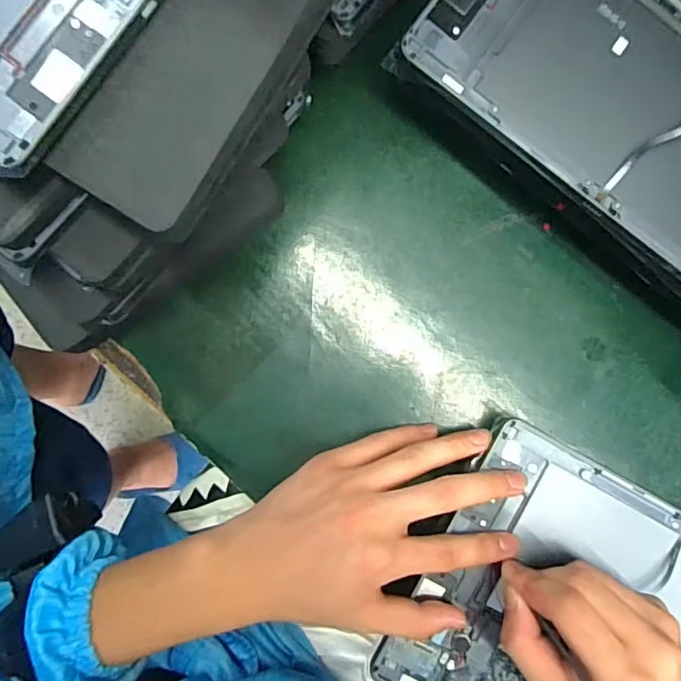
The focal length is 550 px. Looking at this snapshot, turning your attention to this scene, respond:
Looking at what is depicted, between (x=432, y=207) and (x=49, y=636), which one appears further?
(x=432, y=207)

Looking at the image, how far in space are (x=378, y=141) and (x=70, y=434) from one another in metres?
0.460

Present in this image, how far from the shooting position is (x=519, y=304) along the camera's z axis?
0.332m

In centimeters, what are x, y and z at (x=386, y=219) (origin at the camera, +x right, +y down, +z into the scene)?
(3.0, -7.3, 33.9)

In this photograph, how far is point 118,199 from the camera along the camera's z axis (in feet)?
0.755

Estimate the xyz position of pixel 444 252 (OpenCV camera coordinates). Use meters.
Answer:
(0.066, -0.053, 0.336)

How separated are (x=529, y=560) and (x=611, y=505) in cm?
5.8

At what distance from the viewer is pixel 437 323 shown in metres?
0.333

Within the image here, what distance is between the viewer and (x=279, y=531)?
286 mm

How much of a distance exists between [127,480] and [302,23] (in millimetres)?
867

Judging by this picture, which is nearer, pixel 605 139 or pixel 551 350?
pixel 605 139

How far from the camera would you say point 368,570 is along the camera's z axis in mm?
265

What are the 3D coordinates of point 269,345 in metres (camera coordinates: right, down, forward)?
(-0.041, 0.005, 0.337)

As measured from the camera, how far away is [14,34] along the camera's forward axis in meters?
0.230

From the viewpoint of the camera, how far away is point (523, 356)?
327mm

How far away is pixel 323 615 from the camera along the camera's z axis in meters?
0.274

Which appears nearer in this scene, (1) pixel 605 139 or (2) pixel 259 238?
(1) pixel 605 139

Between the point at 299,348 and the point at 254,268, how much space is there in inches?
2.19

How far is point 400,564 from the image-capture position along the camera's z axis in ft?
0.885

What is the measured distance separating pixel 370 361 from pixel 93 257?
6.13 inches

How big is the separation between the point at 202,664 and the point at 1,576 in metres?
0.158
